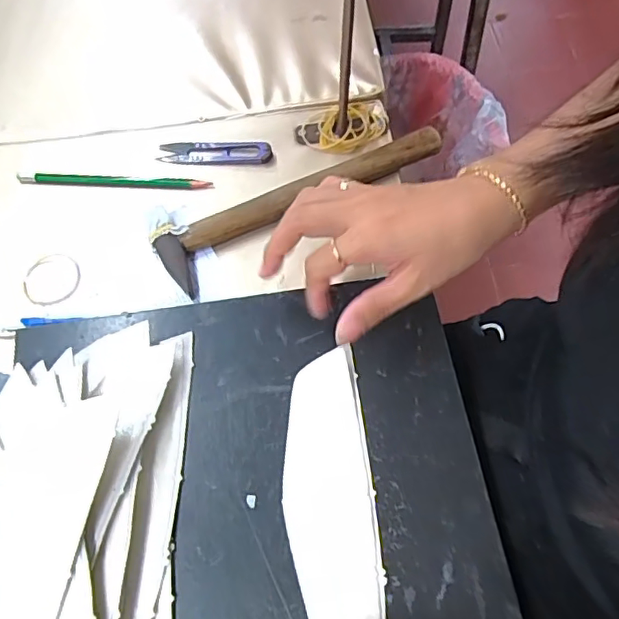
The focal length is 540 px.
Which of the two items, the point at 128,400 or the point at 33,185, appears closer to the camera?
the point at 128,400

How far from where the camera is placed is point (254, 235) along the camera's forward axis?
1.433ft

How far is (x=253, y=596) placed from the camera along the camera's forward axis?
312 millimetres

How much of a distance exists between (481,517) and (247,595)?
0.15m

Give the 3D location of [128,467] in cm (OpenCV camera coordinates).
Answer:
(-10.8, 9.4, 31.4)

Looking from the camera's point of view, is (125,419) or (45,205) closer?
(125,419)

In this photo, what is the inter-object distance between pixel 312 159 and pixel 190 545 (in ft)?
1.05

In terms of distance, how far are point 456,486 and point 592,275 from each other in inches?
6.50

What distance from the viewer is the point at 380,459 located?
345mm

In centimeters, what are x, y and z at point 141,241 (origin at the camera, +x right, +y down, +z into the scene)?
(-13.5, -5.4, 42.5)

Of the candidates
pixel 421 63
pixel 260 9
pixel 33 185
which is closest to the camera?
pixel 33 185

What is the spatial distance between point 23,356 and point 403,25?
4.373 feet

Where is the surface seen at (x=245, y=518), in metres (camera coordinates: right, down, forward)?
(-0.040, 0.130, 0.330)

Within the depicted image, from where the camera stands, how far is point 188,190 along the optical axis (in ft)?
1.50

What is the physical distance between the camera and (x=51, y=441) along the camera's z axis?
1.100 ft

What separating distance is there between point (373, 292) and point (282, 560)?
170 millimetres

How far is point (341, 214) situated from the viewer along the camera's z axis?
32.5 centimetres

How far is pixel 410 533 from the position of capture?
32.8 cm

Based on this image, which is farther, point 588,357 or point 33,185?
point 33,185

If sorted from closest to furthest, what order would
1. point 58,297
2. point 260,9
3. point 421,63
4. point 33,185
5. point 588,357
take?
point 588,357 → point 58,297 → point 33,185 → point 260,9 → point 421,63

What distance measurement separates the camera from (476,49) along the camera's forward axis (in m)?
1.13

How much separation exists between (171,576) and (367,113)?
39.6 cm

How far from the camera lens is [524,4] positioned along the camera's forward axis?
5.251ft
